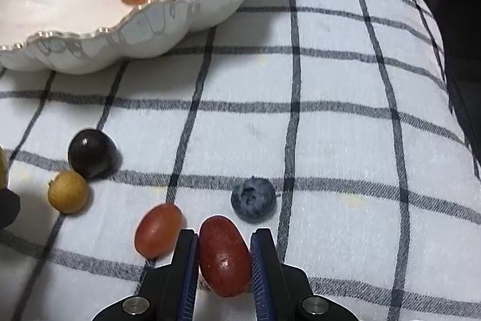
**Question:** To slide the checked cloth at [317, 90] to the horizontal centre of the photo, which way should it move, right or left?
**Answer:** left

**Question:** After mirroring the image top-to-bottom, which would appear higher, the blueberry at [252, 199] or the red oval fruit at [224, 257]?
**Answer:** the red oval fruit

